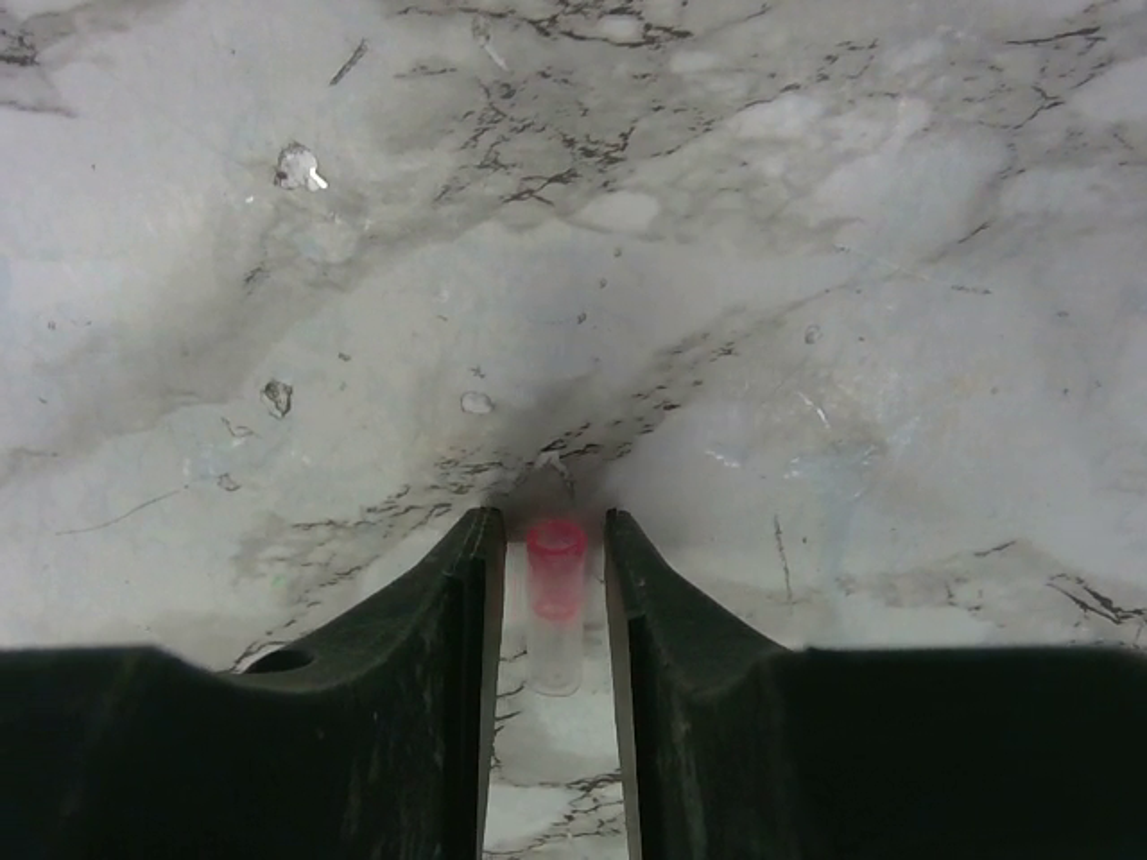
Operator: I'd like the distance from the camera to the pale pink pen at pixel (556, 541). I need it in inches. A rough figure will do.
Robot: ~6 inches
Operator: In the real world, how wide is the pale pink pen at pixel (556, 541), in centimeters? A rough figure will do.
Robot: ~1 centimeter
